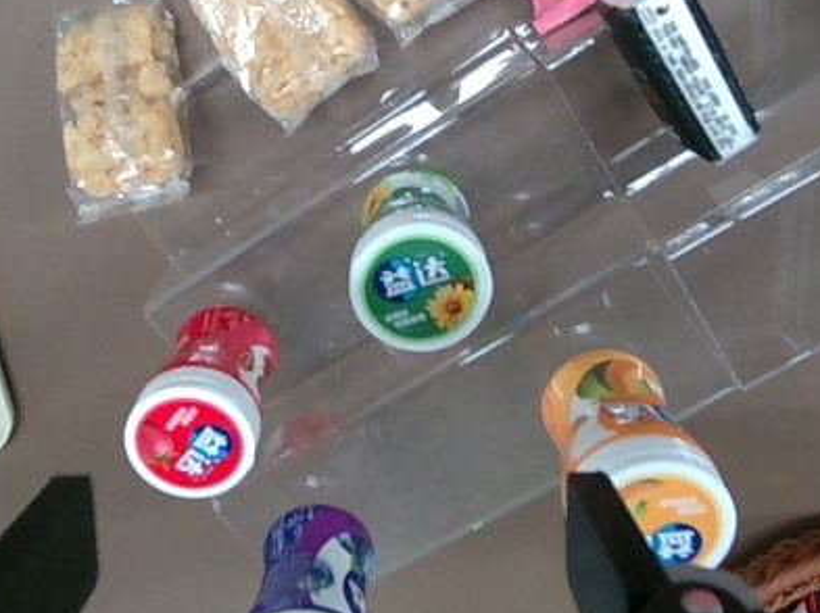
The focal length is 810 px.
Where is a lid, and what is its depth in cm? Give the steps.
Location: (193, 428)
Opposite edges: (128, 420), (256, 444)
Size in pixels = √((256 − 128)² + (444 − 420)²) = 130 px
True size ≈ 5.4 cm
Depth = focal length × true size ÷ size in pixels = 810 × 5.4 ÷ 130 = 33.6 cm
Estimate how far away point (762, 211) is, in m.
0.33
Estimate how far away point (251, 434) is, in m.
0.33
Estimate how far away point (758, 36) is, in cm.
44.4
